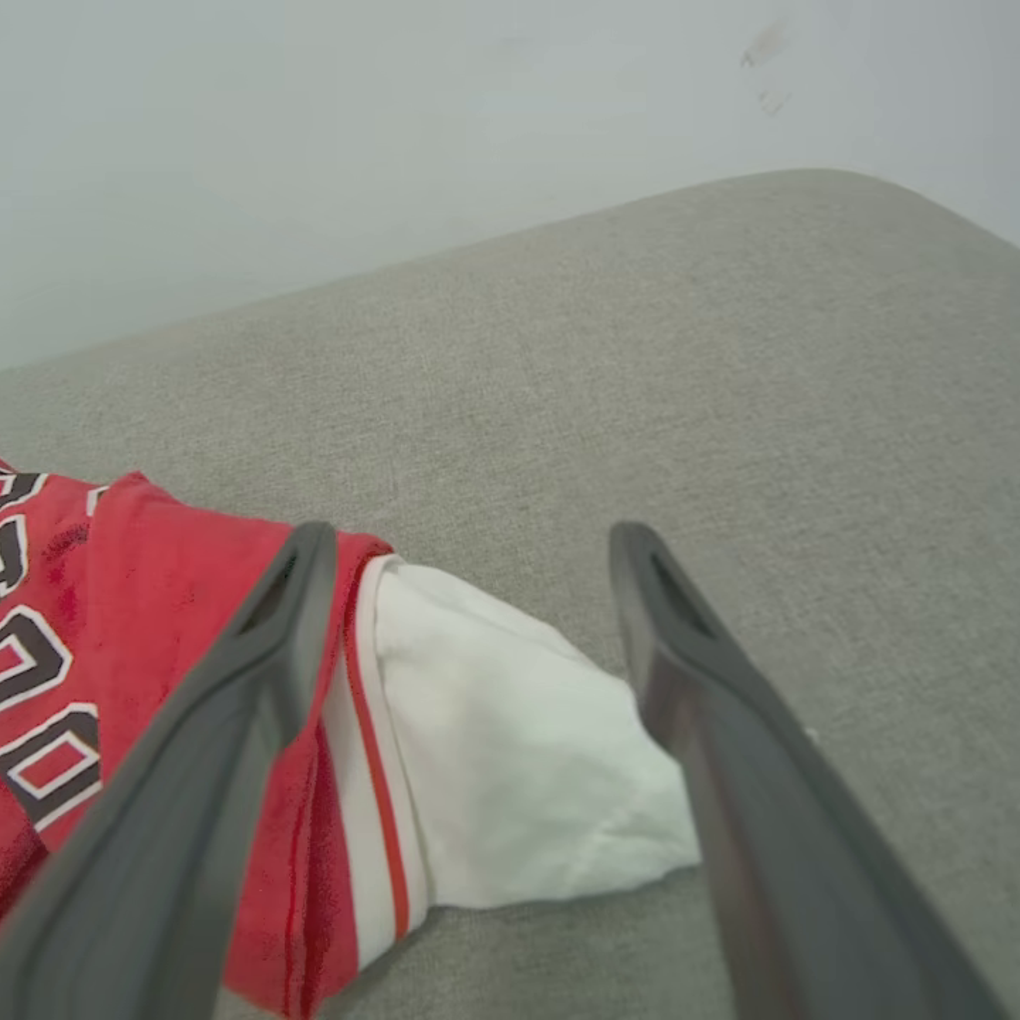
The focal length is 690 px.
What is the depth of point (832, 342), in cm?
28.9
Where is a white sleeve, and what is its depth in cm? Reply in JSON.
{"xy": [544, 781], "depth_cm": 14.8}
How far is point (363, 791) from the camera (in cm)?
16.3
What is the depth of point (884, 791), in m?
0.171
